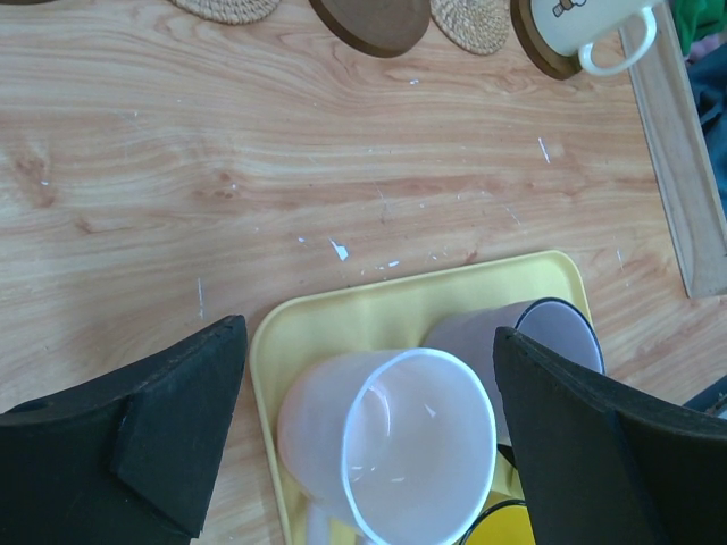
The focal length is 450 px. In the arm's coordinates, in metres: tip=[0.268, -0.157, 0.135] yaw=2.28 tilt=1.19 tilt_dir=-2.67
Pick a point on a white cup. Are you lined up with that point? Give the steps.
White cup: pixel (387, 443)
Where the gripper would land if lowered straight down: (262, 352)
Offset right in the image ≈ 0.078 m
Offset up in the image ≈ -0.050 m
Image right, in the arm's axes = (cos(yaw), sin(yaw)) = (cos(2.28), sin(2.28)) = (-0.651, 0.759)
Image up, in the arm's axes = (-sin(yaw), cos(yaw)) = (-0.759, -0.651)
Move = offset right × image right + offset up × image up = 0.078 × (-0.651, 0.759) + (-0.050) × (-0.759, -0.651) = (-0.013, 0.092) m
Target = tip + move = (0.268, -0.157) + (-0.013, 0.092) = (0.255, -0.065) m
Distance to move = √((-0.013)² + 0.092²) = 0.093 m
Lined up (within 0.02 m)? 0.093 ≥ 0.02, so no
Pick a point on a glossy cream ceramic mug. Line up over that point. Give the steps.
Glossy cream ceramic mug: pixel (571, 25)
Where the gripper would land if lowered straight down: (262, 352)
Offset right in the image ≈ 0.260 m
Offset up in the image ≈ 0.321 m
Image right, in the arm's axes = (cos(yaw), sin(yaw)) = (cos(2.28), sin(2.28)) = (-0.651, 0.759)
Image up, in the arm's axes = (-sin(yaw), cos(yaw)) = (-0.759, -0.651)
Move = offset right × image right + offset up × image up = 0.260 × (-0.651, 0.759) + 0.321 × (-0.759, -0.651) = (-0.413, -0.012) m
Target = tip + move = (0.268, -0.157) + (-0.413, -0.012) = (-0.145, -0.169) m
Distance to move = √((-0.413)² + (-0.012)²) = 0.413 m
Lined up already (within 0.02 m)? 0.413 ≥ 0.02, so no
